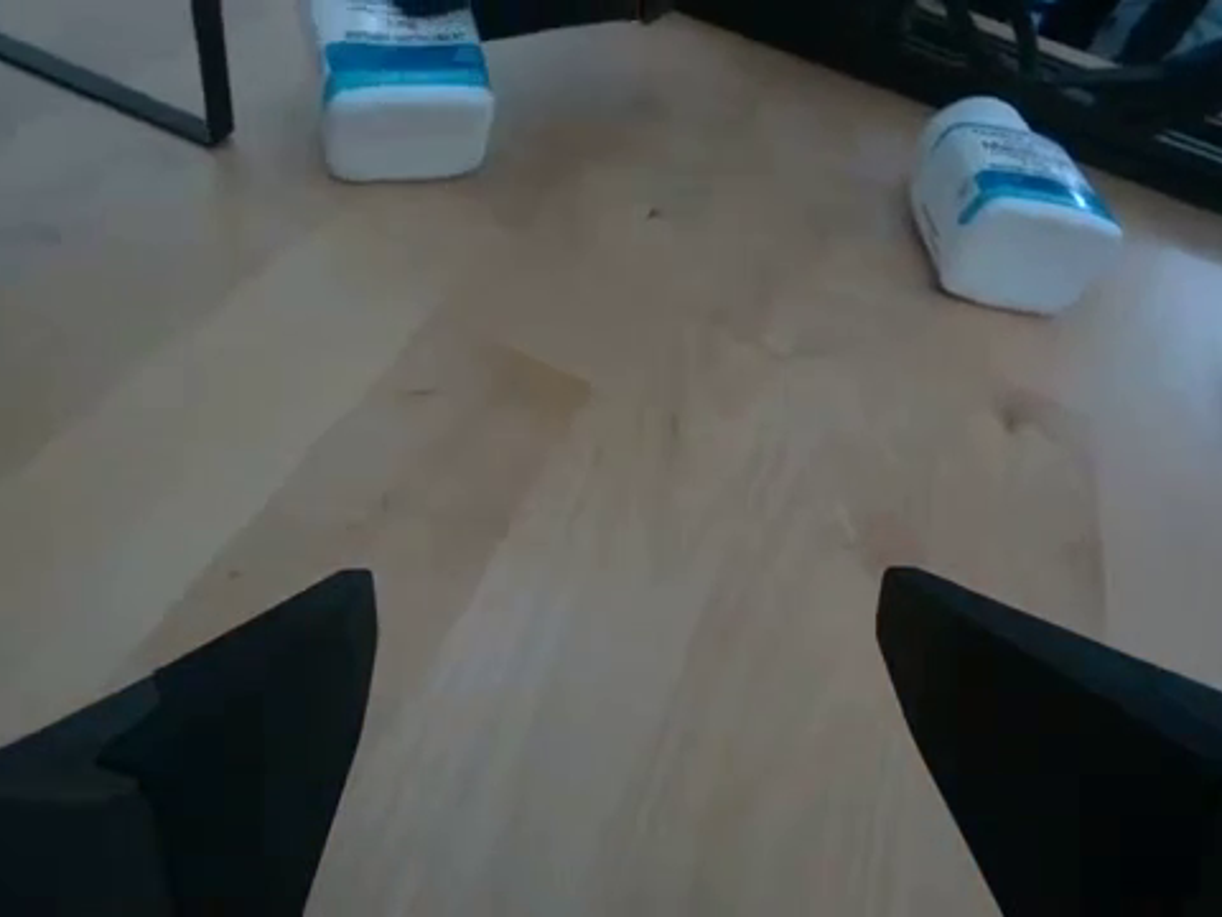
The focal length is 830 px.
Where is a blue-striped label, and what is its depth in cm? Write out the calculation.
Pixel: (365, 64)
Edges: (327, 71), (481, 57)
Apparent size = sqrt((481 - 327)^2 + (71 - 57)^2) = 155 px
Actual size: about 4.8 cm
Depth = focal length * actual size / apparent size = 830 * 4.8 / 155 = 25.7 cm
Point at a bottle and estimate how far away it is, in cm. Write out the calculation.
Pixel: (1011, 215)
Edges: (933, 260), (1070, 159)
Apparent size = sqrt((1070 - 933)^2 + (260 - 159)^2) = 170 px
Actual size: about 5.9 cm
Depth = focal length * actual size / apparent size = 830 * 5.9 / 170 = 28.8 cm
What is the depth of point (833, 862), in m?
0.150
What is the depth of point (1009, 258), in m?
0.274
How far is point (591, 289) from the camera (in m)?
0.249
